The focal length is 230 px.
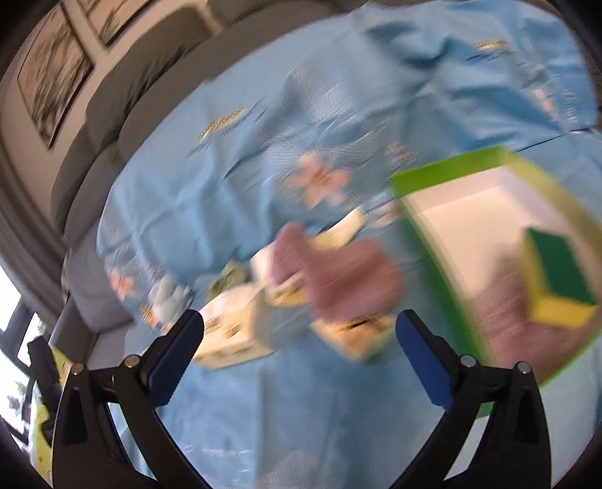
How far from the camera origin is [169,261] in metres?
0.48

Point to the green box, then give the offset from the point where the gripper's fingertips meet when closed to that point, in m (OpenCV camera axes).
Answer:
[451,171], offset (0.206, -0.140, 0.131)

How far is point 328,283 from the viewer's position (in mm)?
241

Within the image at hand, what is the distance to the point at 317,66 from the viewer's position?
0.896ft

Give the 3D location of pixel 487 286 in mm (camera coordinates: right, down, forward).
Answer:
(197, 43, 185)

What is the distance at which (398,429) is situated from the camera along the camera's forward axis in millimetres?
142

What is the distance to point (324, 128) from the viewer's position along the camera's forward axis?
1.028 ft

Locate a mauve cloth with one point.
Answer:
(504, 312)

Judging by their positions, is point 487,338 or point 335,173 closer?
point 487,338

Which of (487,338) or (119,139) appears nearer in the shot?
(487,338)

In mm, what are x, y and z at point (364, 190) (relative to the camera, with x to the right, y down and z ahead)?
(104, -93, 368)

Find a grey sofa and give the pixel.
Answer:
(124, 98)

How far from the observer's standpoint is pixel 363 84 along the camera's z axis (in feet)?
0.90

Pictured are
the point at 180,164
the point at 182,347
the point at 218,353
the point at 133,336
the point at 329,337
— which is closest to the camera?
the point at 182,347

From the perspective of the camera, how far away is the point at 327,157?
0.33 meters

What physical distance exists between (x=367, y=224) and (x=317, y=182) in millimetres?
105

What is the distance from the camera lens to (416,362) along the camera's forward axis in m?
0.08

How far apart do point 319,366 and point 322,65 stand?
410mm

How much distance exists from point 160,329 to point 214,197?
1.269 feet

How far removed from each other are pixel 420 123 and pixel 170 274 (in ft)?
2.05
